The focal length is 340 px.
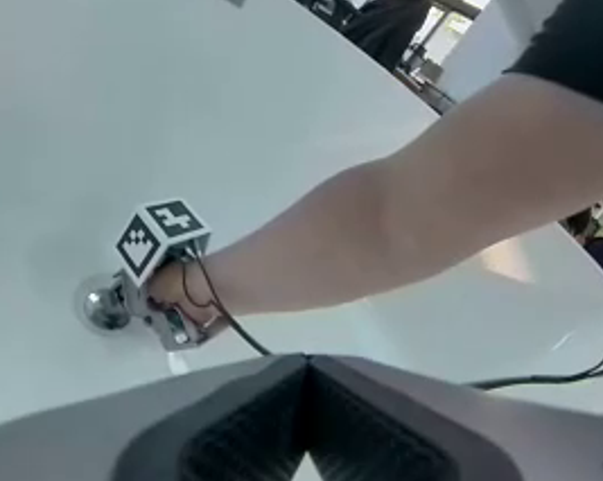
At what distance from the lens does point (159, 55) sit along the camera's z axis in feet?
1.313

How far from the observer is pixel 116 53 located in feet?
1.213

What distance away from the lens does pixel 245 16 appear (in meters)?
0.427

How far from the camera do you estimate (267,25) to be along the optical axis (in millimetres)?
452

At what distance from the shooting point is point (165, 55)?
0.406m

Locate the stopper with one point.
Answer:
[107,305]
